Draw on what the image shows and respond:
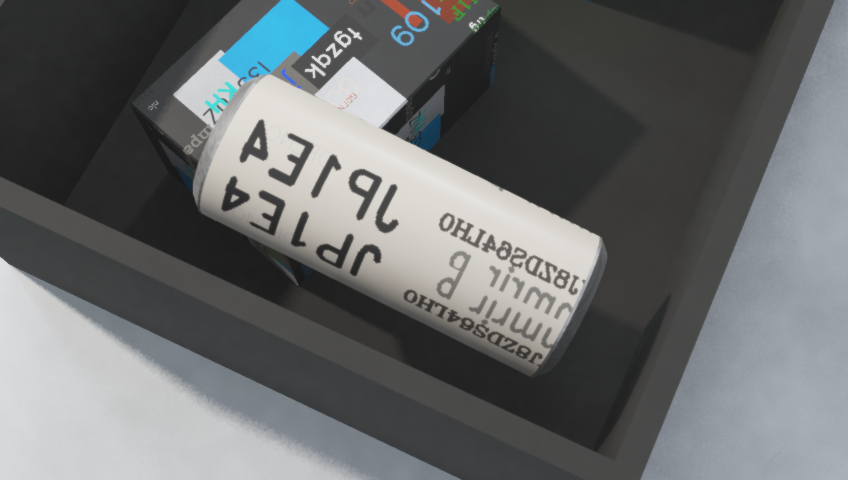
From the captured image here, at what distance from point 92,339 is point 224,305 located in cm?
14.4

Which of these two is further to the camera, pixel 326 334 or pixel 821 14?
pixel 821 14

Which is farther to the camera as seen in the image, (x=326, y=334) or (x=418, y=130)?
(x=418, y=130)

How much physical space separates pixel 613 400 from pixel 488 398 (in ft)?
0.163

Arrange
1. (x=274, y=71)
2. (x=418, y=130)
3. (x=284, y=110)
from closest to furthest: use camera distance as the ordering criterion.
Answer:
(x=284, y=110), (x=274, y=71), (x=418, y=130)

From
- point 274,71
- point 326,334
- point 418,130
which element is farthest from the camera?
point 418,130

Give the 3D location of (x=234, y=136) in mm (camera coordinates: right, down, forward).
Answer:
(-61, -33, 362)

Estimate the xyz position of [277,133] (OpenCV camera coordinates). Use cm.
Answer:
(-4.7, -3.4, 36.3)

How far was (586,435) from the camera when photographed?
1.466ft

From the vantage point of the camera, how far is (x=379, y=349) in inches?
18.08

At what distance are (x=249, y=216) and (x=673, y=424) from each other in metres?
0.194

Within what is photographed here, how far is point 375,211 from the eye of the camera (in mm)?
361

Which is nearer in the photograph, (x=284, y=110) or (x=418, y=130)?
(x=284, y=110)

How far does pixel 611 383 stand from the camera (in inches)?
17.86

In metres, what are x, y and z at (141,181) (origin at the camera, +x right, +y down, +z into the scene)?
(-0.121, -0.025, 0.485)

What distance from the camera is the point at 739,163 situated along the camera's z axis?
358mm

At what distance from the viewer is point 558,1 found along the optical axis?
51.1 centimetres

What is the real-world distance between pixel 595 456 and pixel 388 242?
9.3 cm

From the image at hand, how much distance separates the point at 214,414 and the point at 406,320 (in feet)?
0.281

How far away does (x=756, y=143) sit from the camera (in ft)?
1.181

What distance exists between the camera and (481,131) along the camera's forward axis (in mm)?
491

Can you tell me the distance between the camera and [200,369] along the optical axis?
46.0cm

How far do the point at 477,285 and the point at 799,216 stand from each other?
7.35 inches
